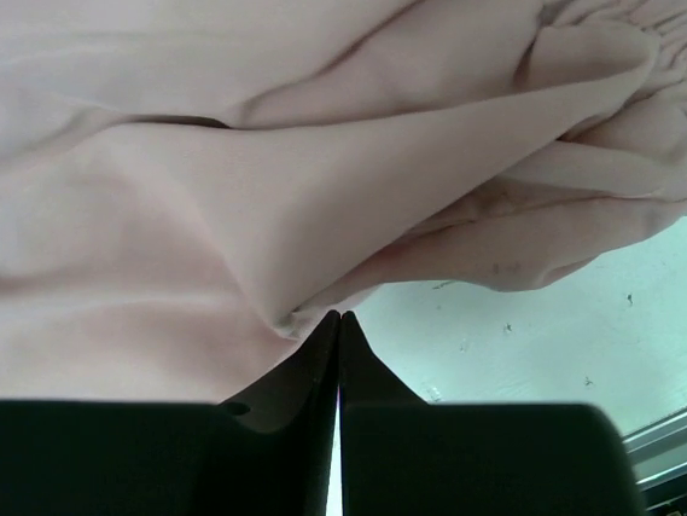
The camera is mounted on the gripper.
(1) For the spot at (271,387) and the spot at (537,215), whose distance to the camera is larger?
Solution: the spot at (537,215)
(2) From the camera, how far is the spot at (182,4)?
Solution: 96 millimetres
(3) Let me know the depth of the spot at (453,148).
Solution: 108 millimetres
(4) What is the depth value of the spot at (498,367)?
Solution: 217 millimetres
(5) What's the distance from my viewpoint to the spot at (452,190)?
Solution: 111 millimetres
